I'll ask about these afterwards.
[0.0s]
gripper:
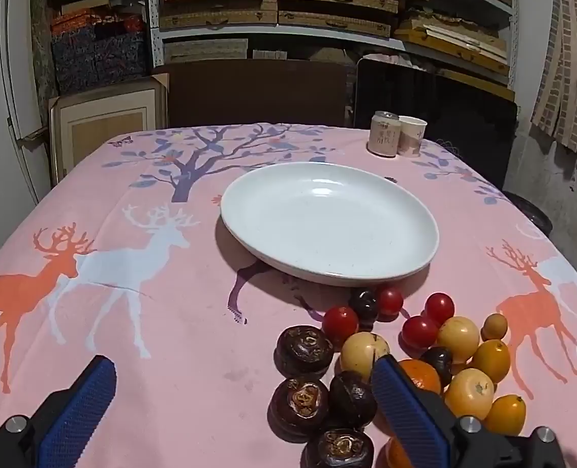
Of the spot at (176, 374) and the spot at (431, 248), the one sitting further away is the spot at (431, 248).
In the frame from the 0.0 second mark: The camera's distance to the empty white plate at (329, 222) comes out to 386 mm.
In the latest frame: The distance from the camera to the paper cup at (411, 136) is 634 mm.
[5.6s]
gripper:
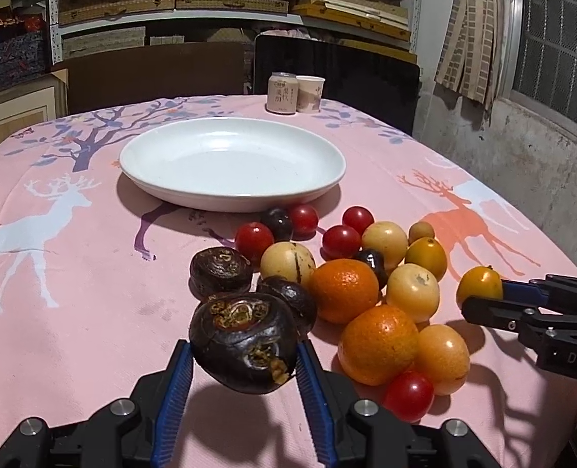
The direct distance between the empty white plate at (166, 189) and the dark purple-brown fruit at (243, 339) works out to 184 mm.
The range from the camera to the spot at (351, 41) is 1453 mm.
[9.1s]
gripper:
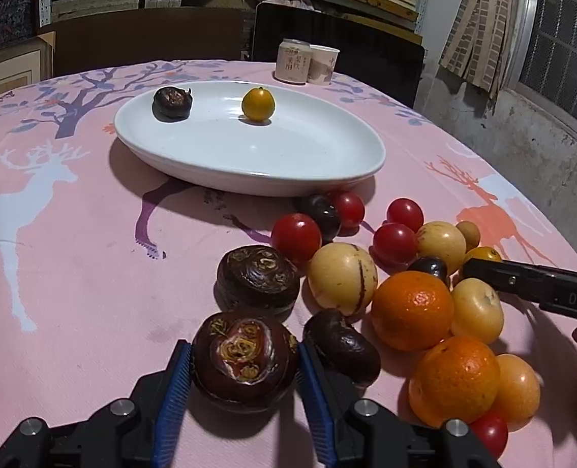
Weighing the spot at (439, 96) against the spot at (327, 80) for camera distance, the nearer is the spot at (327, 80).
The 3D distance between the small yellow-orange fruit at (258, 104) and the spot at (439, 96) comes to 1714 mm.
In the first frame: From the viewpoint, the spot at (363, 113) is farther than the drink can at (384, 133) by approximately 748 mm.
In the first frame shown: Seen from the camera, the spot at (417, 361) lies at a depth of 195 mm.
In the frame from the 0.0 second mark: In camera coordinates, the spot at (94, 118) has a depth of 1230 mm.
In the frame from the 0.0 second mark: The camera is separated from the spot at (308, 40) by 1328 mm.
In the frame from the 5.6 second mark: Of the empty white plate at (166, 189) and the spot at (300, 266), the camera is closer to the spot at (300, 266).
